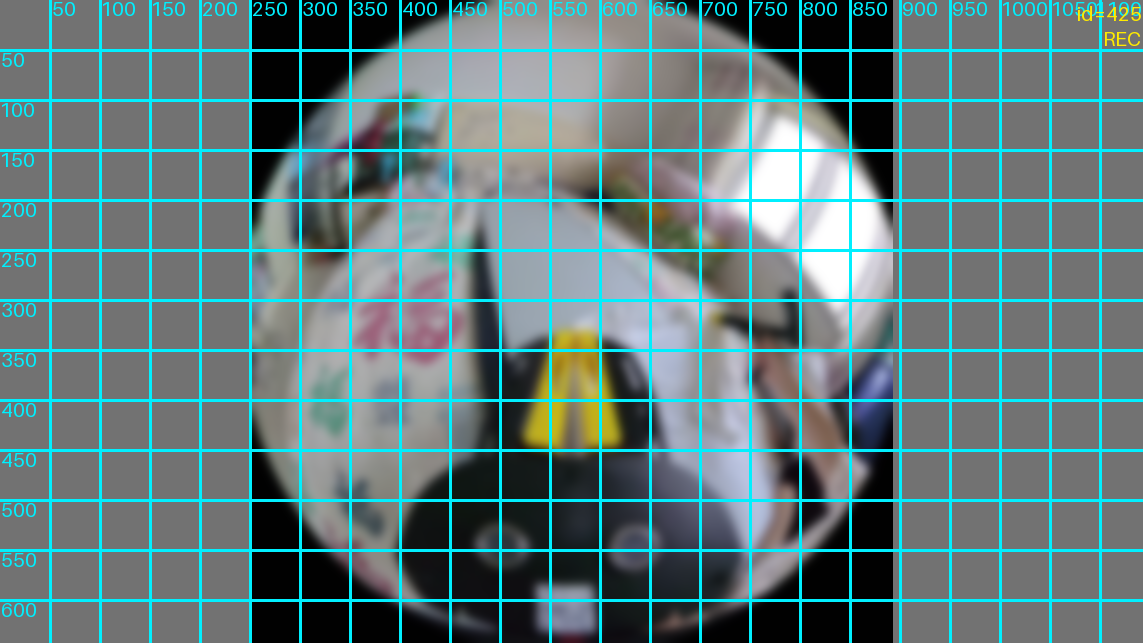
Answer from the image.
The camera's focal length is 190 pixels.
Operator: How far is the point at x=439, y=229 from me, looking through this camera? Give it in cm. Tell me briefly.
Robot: Roughly 73.7 cm.
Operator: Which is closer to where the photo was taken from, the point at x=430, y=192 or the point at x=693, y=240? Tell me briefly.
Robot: The point at x=430, y=192, I think.
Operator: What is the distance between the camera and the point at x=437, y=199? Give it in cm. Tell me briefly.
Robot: Around 101.0 cm.
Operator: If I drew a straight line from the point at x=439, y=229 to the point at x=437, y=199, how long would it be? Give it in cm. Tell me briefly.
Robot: About 66.4 cm, straight-line.
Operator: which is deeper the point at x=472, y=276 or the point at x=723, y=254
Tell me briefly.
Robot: The point at x=723, y=254 is further away.
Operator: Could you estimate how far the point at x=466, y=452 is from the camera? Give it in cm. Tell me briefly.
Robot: It's about 29.6 cm away.
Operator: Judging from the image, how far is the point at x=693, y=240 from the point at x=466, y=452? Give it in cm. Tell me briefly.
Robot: They're about 205.1 cm apart.
